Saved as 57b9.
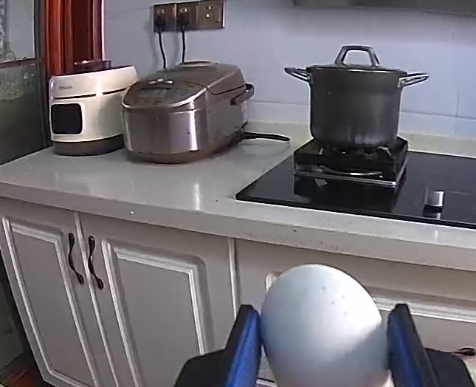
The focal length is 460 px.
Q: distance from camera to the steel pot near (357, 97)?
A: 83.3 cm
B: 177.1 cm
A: A: 83.3 cm
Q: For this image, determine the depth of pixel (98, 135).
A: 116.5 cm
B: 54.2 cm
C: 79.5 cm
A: A: 116.5 cm
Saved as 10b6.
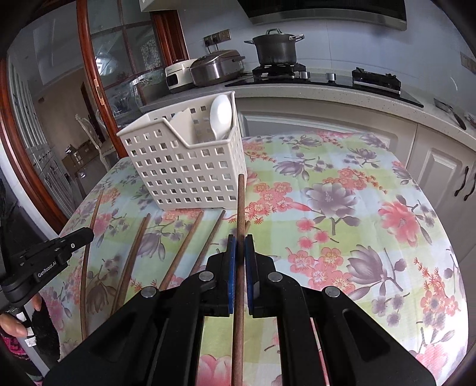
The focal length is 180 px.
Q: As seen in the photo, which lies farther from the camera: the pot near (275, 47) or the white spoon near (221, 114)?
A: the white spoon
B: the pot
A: B: the pot
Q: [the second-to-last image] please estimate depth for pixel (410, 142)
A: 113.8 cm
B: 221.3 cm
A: A: 113.8 cm
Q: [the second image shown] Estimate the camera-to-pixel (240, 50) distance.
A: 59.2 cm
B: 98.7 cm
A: B: 98.7 cm
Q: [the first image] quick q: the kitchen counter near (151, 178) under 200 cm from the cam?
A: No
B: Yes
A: B: Yes
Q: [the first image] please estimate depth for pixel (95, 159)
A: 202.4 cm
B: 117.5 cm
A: B: 117.5 cm
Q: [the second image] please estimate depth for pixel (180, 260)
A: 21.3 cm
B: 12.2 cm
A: A: 21.3 cm
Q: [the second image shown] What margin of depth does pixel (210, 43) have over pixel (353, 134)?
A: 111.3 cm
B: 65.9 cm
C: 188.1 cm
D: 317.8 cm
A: B: 65.9 cm
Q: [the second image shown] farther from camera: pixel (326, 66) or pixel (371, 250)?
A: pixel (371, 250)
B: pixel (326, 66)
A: B: pixel (326, 66)
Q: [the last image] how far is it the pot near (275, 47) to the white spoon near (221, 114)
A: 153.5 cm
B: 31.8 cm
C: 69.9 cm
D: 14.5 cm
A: C: 69.9 cm
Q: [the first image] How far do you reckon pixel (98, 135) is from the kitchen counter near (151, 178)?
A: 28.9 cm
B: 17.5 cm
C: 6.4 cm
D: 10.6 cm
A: A: 28.9 cm
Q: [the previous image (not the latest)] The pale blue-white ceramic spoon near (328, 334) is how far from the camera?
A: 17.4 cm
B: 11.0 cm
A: B: 11.0 cm
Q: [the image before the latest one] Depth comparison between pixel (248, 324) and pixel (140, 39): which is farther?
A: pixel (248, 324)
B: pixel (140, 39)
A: B: pixel (140, 39)
